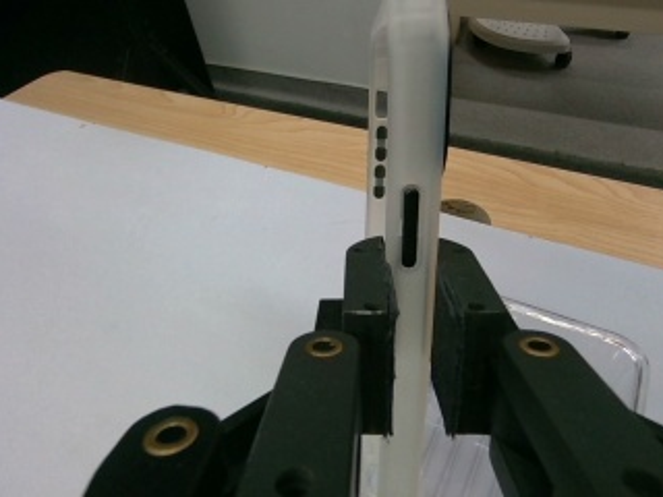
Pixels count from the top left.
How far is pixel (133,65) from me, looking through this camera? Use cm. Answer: 142.6 cm.
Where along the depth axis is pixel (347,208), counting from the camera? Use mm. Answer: It's about 307 mm away.
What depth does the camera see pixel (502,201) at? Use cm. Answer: It's roughly 31.7 cm from the lens.
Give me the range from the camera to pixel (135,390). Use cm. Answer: About 23.8 cm.
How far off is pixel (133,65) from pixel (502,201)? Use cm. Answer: I get 142.8 cm.
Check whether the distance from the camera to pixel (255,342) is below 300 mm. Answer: yep
